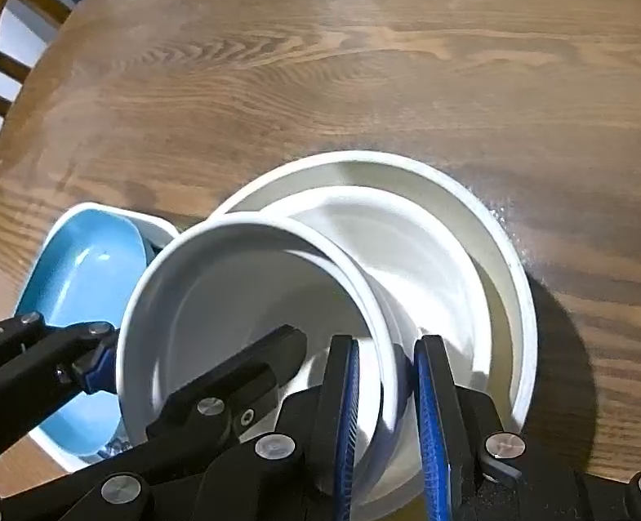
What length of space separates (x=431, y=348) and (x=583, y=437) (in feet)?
0.323

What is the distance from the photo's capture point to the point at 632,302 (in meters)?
0.170

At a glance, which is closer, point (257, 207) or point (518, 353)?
point (518, 353)

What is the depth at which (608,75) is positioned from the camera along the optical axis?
20.5cm

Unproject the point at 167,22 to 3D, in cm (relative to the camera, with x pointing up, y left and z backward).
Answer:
(20.9, 14.2, -40.2)

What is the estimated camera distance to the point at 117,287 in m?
0.283

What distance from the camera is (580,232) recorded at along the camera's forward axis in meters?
0.189

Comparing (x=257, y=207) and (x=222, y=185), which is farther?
(x=222, y=185)

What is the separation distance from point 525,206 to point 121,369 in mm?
170

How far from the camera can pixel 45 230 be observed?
1.208ft

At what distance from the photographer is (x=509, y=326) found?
141mm

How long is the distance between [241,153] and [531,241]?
174 mm

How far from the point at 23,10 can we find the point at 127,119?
164.9 centimetres

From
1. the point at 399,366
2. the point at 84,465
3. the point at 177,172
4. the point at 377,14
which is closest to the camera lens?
the point at 399,366

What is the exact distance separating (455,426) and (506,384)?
0.058 m

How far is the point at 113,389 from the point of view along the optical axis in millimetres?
144

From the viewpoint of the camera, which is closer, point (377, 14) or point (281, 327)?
point (281, 327)

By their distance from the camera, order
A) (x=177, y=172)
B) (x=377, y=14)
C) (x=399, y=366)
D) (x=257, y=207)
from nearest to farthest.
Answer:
(x=399, y=366) → (x=257, y=207) → (x=377, y=14) → (x=177, y=172)

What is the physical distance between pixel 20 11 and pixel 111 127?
1.655 metres

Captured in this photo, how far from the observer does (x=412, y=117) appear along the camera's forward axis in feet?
0.809

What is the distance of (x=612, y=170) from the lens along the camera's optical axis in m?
0.190

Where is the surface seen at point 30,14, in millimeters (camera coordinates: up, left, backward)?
(862, 1098, -1469)

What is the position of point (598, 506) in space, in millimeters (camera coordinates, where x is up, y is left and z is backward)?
(-42, -44, -67)
